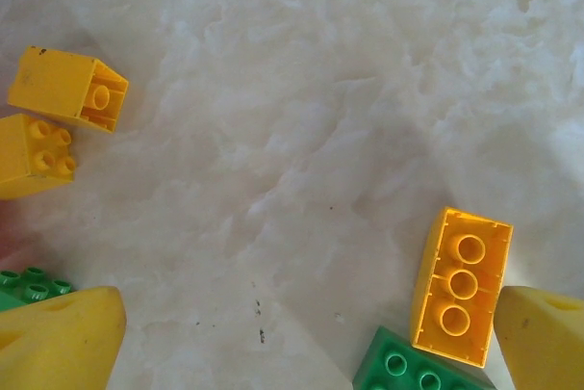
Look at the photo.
To shift the view from the green lego at (392,365) toward the yellow lego at (67,87), should the camera pan right or left?
left
If a robot that mixes up left and right were told to grab the one on the left in this view, which of the yellow lego at (67,87) or the yellow-orange lego at (467,246) would it grab?
the yellow-orange lego
